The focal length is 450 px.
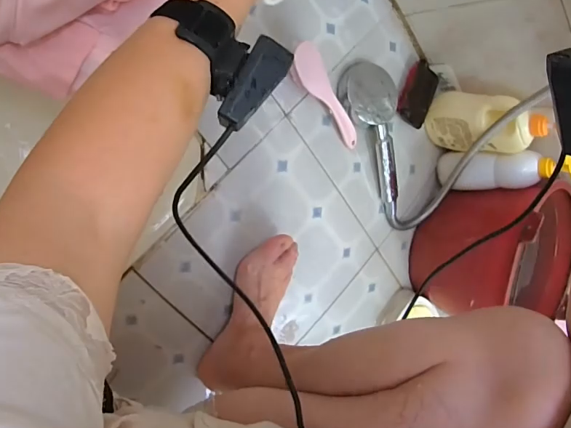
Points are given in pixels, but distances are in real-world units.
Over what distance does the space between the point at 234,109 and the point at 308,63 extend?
345mm

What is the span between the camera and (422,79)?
73.3 centimetres

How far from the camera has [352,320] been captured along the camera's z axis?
31.17 inches

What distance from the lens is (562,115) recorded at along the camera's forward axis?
25.9cm

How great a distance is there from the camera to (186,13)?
0.27 m

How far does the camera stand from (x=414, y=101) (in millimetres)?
725

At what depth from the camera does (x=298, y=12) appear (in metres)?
0.61

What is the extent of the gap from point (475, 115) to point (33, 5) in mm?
673

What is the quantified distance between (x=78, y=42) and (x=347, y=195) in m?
0.47

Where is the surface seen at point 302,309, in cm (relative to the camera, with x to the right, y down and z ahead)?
(2.9, 15.5, 71.6)

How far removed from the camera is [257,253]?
0.60 metres

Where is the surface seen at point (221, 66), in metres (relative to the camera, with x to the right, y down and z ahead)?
(-0.043, -0.101, 0.292)

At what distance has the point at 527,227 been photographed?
603 mm

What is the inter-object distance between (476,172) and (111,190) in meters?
0.67

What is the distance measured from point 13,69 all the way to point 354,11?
0.52 meters

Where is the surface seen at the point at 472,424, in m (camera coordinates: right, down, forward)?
(0.126, 0.140, 0.254)

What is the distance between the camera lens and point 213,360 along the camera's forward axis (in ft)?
1.95

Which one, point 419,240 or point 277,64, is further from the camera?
point 419,240

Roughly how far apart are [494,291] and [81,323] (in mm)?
648
